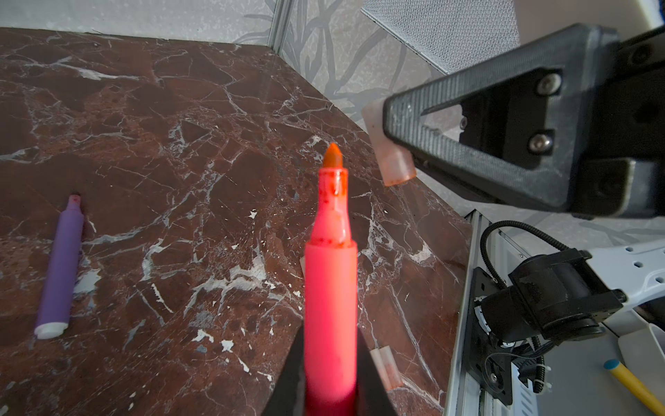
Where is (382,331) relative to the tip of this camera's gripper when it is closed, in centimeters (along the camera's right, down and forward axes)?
(6.3, 9.1, 19.2)

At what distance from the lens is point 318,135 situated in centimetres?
48.9

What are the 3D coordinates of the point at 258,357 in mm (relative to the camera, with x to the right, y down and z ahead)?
(-67, 129, 214)

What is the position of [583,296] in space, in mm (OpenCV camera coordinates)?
(277, 92, 256)

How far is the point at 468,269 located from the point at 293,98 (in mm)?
497

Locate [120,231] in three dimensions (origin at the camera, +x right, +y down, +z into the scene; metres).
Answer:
(-0.203, 0.022, 0.225)

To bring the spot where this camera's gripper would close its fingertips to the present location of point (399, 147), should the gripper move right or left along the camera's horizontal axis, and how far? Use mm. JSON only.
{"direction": "right", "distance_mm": 31}

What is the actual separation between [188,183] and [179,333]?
16.3 cm

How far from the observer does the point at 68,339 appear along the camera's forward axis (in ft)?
0.555

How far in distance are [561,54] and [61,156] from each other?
15.66 inches

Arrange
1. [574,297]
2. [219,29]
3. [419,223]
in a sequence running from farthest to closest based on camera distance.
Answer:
[219,29]
[419,223]
[574,297]

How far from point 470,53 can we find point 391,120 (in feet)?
1.781

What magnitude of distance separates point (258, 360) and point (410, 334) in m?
0.191

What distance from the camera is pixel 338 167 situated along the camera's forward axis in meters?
0.063

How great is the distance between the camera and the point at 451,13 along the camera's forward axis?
482mm

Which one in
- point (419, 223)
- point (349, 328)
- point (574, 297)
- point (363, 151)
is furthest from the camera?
point (363, 151)

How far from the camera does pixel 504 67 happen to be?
9.1cm

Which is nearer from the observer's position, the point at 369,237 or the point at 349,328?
the point at 349,328

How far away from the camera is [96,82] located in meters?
0.318

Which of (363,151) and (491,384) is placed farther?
(363,151)

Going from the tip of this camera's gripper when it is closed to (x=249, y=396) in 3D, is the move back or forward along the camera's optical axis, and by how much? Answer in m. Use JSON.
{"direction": "forward", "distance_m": 0.101}

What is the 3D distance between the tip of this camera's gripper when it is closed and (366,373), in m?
0.029

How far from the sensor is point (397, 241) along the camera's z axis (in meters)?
0.399

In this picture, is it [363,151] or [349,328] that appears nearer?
[349,328]

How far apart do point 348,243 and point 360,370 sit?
39 mm

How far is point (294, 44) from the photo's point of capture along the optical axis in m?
0.694

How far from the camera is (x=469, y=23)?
1.557 ft
